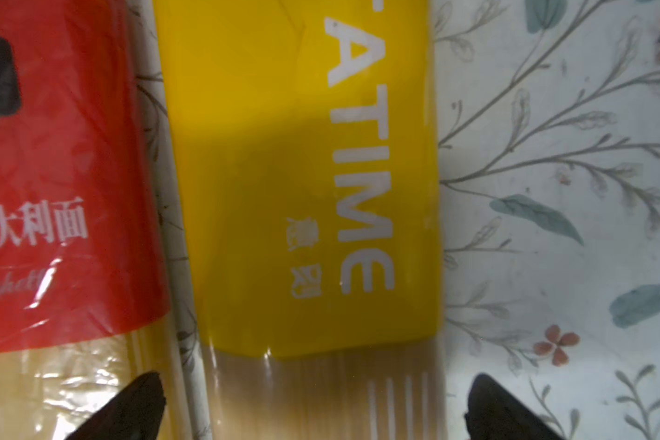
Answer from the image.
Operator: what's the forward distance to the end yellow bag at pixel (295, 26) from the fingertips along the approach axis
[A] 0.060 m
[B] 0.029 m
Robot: B
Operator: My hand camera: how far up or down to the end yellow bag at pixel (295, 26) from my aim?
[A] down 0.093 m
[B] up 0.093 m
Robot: B
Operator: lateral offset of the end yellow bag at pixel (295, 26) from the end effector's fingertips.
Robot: left 0.006 m
